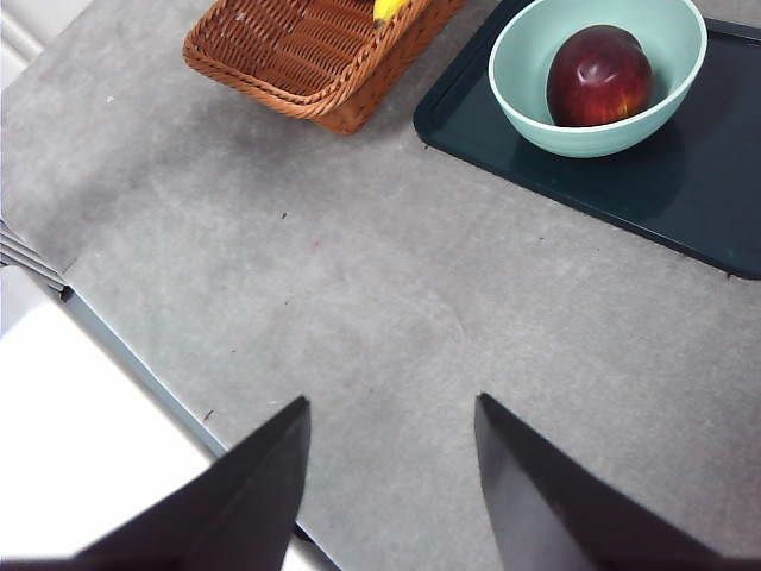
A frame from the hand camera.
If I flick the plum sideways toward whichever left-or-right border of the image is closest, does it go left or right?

Right

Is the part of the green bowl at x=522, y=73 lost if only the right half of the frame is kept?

No

